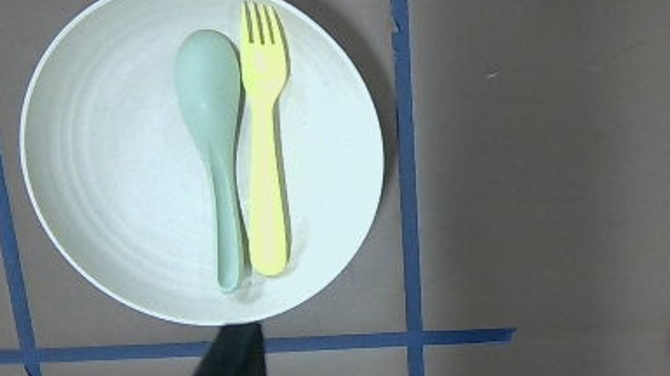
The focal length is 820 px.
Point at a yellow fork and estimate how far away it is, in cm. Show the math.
Position in the image: (267, 147)
Opposite edges: (265, 4), (265, 275)
Size in pixels = 275 - 4 = 271 px
True size ≈ 15.7 cm
Depth = focal length * true size / size in pixels = 820 * 15.7 / 271 = 47.5 cm
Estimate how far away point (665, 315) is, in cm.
50.5
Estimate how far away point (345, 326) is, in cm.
50.3
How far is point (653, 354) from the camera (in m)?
0.512
